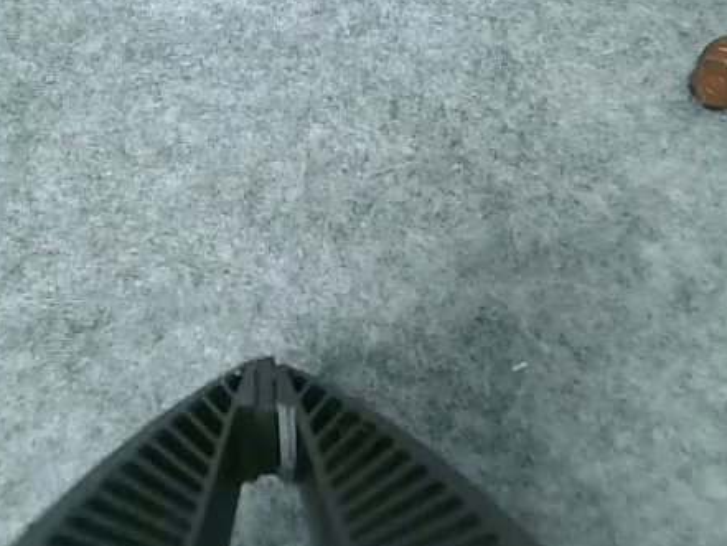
Would you say the spot at pixel (261, 533) or the spot at pixel (366, 25) is farther from the camera?

the spot at pixel (366, 25)

Report the depth value at the spot at pixel (691, 428).

17.3 centimeters

Can you tell how far the spot at pixel (485, 281) is from the camera?

18.2 centimeters

How far away from the viewer does the spot at pixel (429, 370) sit?

17.2 centimeters

Please report the distance between the lens and the spot at pixel (638, 338).

18.1 centimeters

what depth is the spot at pixel (104, 84) at

19.2 centimeters

